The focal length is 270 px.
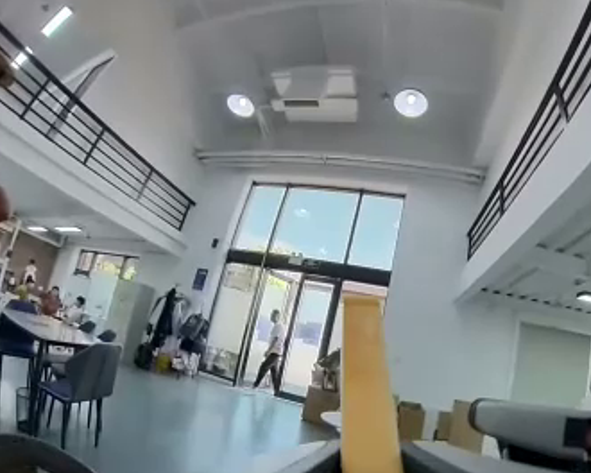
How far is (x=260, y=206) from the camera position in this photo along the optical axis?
20.307 ft

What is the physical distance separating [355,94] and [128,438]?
544.7cm

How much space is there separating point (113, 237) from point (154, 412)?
4941 millimetres

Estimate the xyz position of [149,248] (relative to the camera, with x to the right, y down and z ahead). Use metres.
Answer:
(-3.249, 0.143, 6.007)

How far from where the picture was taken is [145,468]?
1.474 metres

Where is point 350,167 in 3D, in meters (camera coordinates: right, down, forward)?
(1.065, -1.427, 5.552)

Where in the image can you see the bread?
[366, 418]

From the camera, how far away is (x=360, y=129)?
555.5cm

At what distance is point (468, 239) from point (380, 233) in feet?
5.321

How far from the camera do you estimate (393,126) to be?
5.273 meters

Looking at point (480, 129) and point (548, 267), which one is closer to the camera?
point (548, 267)

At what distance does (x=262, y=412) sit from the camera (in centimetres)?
333.2

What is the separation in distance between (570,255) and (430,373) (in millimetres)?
2658

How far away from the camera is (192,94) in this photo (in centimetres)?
580.0

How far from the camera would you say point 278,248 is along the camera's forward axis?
5560mm

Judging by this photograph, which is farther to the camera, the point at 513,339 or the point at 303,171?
the point at 303,171

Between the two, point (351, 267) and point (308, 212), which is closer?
point (351, 267)

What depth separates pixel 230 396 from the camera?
12.481 feet
